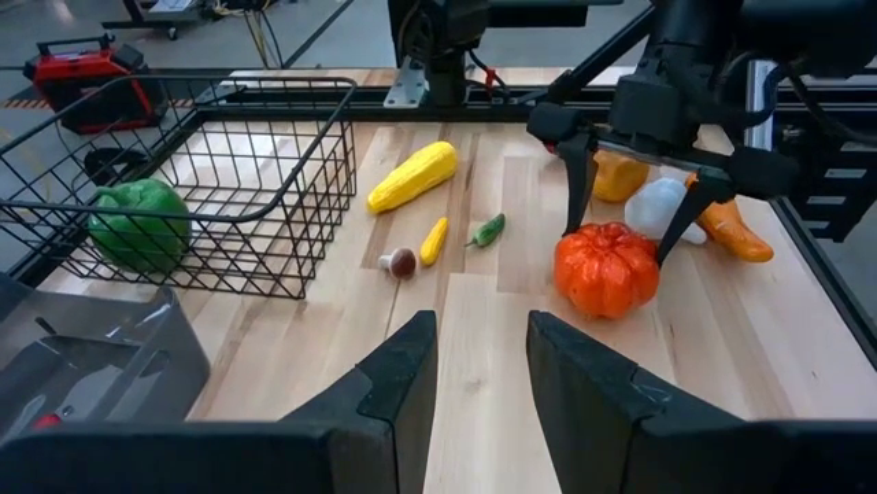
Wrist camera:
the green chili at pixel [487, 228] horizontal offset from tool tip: 32 mm to the right
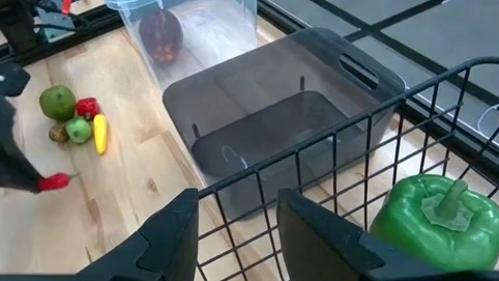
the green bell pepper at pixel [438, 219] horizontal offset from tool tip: 133 mm to the right
